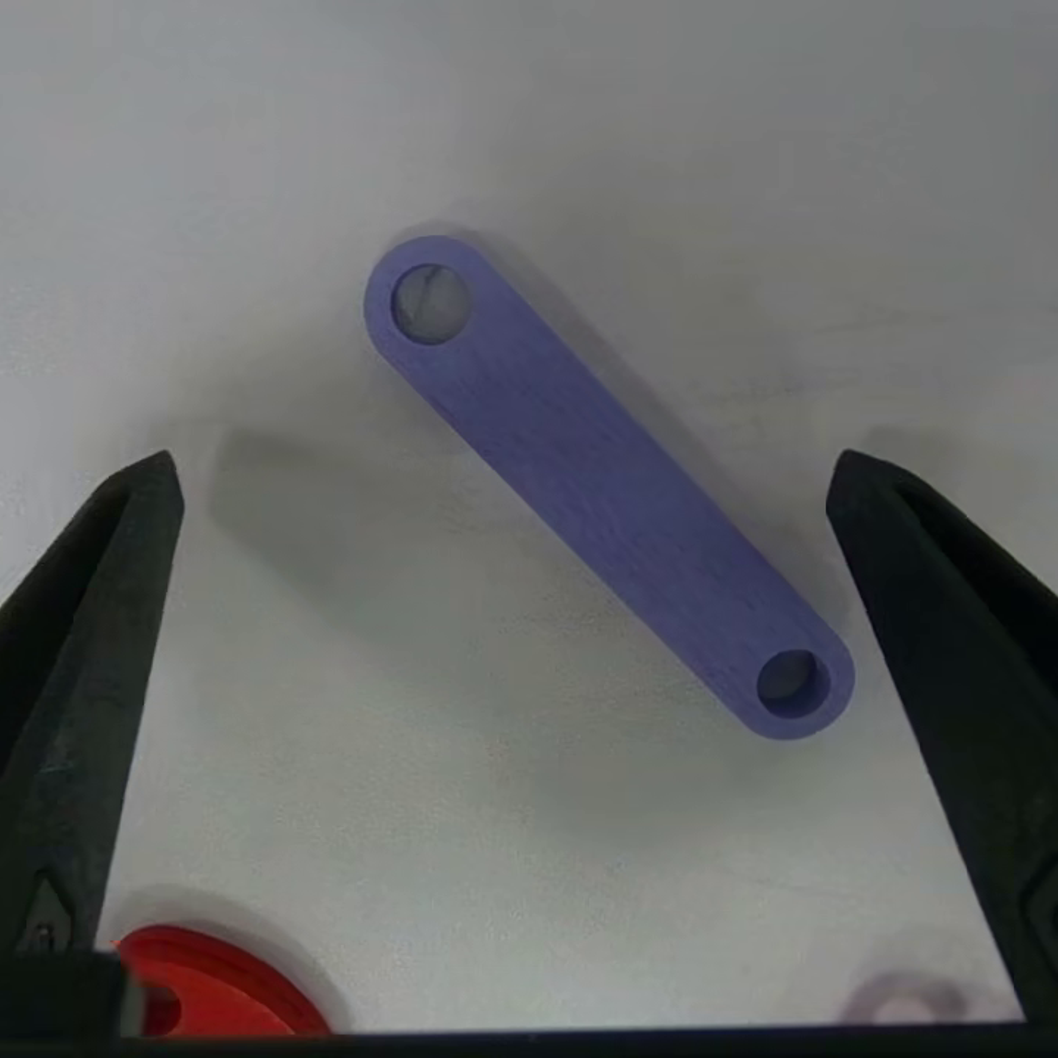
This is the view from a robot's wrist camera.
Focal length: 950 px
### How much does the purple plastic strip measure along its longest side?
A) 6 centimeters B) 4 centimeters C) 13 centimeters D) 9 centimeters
D

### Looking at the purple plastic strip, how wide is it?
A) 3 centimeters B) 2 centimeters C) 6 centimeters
B

